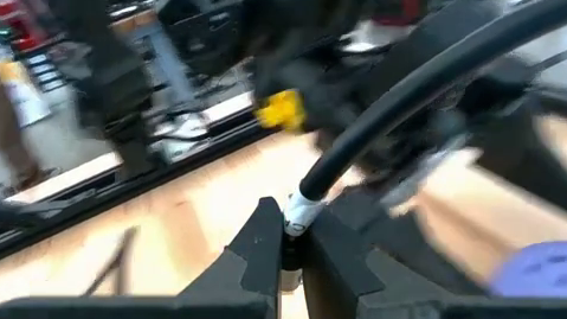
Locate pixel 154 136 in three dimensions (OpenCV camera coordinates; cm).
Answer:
(-15.6, -2.7, 45.1)

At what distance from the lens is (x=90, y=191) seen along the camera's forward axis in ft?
1.502

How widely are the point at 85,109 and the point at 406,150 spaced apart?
0.345 metres

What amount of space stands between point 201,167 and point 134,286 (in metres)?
0.177

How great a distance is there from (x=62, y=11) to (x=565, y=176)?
414mm

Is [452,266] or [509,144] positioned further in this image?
[509,144]

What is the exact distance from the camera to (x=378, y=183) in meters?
0.202

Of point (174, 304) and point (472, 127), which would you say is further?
point (472, 127)

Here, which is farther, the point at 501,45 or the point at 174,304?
the point at 501,45

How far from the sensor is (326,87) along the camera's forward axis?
0.741 ft

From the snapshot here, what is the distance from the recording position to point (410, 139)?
0.677ft

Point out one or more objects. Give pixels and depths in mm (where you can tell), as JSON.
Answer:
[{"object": "black cable", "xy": [435, 89]}, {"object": "hub", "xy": [564, 269], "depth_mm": 204}, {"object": "USB plug", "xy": [295, 215], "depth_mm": 87}]

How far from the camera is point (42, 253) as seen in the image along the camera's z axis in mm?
408

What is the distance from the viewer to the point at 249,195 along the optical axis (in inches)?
15.37

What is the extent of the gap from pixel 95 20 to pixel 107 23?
0.011 m

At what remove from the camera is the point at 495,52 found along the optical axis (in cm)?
6.5

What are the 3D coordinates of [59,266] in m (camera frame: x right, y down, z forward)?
(-0.230, 0.110, 0.379)

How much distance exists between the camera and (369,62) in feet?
0.763
